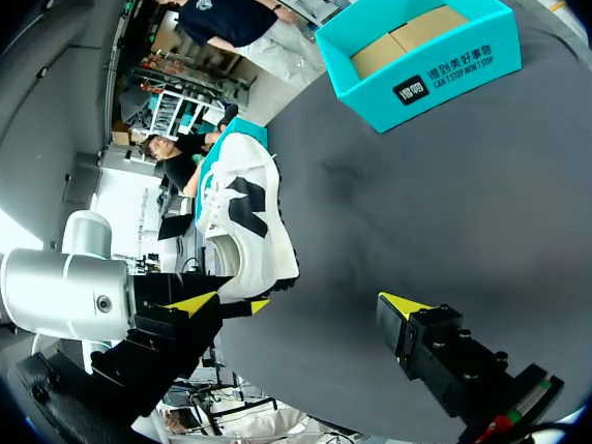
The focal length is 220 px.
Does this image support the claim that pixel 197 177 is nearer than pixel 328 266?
No

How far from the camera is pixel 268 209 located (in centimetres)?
33.0

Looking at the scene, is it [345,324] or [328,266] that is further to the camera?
[328,266]

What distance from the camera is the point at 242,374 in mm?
704

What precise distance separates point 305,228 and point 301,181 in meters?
0.129

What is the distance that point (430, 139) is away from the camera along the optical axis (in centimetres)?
31.6

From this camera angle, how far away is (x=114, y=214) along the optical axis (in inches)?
127.46

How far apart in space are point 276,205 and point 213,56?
5043mm

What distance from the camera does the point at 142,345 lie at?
54 millimetres

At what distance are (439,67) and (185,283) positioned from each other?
0.463 meters

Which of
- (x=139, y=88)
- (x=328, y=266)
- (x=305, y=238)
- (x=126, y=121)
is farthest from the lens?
(x=126, y=121)

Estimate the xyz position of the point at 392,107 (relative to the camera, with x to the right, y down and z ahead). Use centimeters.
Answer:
(17.3, -20.5, 32.2)

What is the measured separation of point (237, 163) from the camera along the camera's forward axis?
1.084 ft

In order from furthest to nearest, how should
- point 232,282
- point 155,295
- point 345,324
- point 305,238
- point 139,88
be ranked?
point 139,88, point 305,238, point 345,324, point 232,282, point 155,295

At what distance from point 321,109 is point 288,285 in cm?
47.7

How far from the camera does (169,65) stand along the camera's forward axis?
2.222m

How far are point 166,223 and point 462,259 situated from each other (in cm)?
162.7

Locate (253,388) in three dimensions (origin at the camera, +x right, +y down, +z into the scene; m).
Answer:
(-0.420, 1.606, 1.613)

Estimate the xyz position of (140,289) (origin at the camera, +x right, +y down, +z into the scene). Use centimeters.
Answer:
(-16.9, 7.4, 18.3)

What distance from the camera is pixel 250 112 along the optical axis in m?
2.892

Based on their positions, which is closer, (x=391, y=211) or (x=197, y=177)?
(x=391, y=211)

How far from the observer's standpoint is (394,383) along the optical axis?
292 mm

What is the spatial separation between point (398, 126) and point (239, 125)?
1.744 feet
